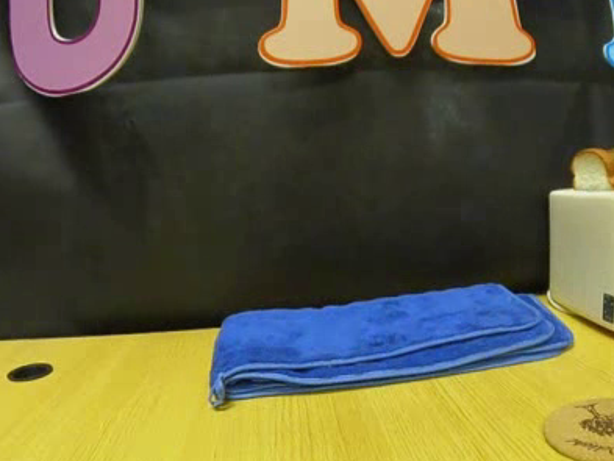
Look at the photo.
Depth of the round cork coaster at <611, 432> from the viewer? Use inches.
9.9 in
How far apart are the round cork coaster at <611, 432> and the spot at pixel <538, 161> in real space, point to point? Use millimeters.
456 mm
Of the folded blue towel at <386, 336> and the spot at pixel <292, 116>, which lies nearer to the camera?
the folded blue towel at <386, 336>
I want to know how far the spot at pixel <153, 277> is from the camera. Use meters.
0.619 m
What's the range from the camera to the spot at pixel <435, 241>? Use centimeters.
62.3 cm
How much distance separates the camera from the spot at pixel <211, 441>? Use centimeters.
32.7 cm
